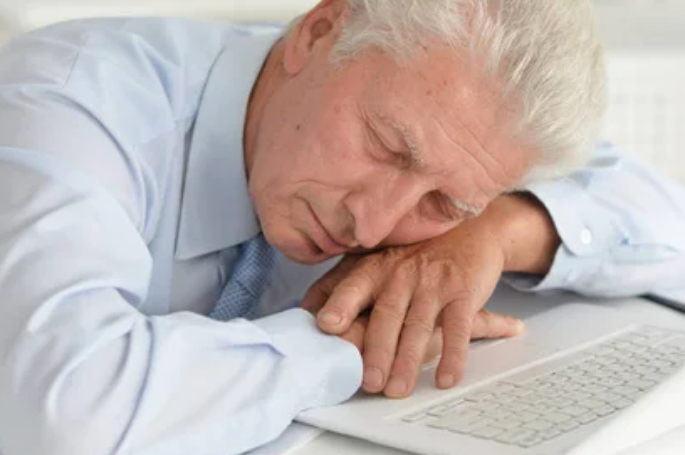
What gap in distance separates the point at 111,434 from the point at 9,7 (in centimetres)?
195

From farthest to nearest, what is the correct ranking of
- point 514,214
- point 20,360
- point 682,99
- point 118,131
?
point 682,99 → point 514,214 → point 118,131 → point 20,360

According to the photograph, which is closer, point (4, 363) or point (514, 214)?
point (4, 363)

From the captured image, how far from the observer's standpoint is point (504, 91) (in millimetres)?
1284

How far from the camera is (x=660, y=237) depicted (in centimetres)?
163

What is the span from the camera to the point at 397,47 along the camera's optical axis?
4.23 ft

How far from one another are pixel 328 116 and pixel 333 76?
0.13ft

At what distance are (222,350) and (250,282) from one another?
0.34m

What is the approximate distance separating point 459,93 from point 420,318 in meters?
0.23

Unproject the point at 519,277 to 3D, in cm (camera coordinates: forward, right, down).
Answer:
(163, 21, 6)

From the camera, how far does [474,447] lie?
1105 millimetres

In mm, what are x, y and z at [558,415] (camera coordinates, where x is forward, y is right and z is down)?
(1185, 183, 160)

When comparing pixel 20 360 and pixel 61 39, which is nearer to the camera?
pixel 20 360

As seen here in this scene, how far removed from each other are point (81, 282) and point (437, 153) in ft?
1.20

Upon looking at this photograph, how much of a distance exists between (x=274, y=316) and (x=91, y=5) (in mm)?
1751

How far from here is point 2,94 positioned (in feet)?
4.09

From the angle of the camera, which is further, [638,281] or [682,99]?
[682,99]

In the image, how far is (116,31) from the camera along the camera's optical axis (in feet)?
4.72

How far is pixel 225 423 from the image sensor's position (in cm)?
111

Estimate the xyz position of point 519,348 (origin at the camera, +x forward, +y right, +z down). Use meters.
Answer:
(1.41, 0.18, 0.12)

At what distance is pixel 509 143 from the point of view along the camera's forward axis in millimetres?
1322

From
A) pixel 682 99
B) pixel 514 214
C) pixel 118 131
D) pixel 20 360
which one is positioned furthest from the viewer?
pixel 682 99

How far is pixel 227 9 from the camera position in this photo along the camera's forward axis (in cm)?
318
